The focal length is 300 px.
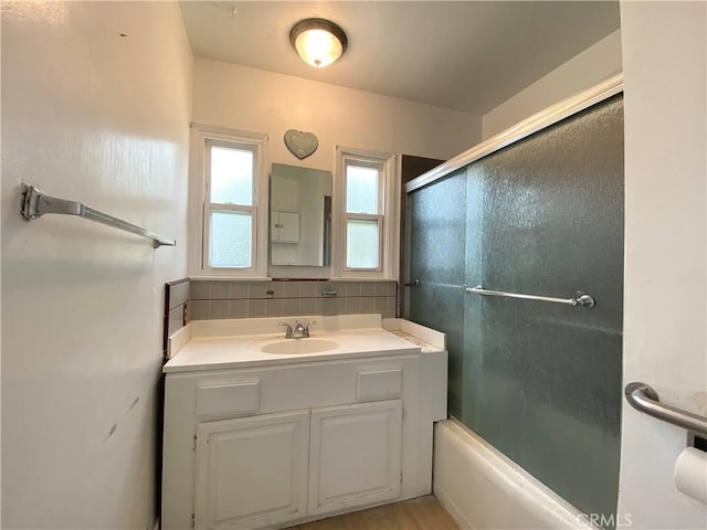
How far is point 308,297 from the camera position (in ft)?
6.88

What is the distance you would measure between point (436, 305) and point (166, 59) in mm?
1904

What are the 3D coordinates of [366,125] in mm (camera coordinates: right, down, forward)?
(94, -1034, 2238)

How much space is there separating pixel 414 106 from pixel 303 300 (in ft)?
5.62

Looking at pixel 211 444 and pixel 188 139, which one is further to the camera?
pixel 188 139

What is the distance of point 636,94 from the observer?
0.60 meters

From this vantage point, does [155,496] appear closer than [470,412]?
Yes

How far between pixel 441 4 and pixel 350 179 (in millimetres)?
1093

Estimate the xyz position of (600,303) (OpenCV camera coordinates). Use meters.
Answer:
(0.85, 0.13, 1.04)

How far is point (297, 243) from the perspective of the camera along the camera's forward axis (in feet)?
6.75

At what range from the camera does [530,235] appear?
1312 millimetres

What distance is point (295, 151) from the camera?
6.75 feet

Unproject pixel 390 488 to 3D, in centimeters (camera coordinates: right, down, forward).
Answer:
(20, 120, 162)

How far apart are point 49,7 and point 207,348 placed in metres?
1.43

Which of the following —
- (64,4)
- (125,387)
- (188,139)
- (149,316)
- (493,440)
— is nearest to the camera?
(64,4)

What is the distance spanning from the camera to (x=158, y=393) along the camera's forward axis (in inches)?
52.7

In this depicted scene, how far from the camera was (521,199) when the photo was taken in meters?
1.36

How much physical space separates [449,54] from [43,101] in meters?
1.94

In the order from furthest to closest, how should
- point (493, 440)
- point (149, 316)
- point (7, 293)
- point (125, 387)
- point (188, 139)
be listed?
point (188, 139), point (493, 440), point (149, 316), point (125, 387), point (7, 293)

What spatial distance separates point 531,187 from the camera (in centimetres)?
132

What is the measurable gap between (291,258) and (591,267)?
1600 mm

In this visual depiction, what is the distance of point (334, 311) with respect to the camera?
2.15m

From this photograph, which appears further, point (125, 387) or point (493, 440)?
point (493, 440)
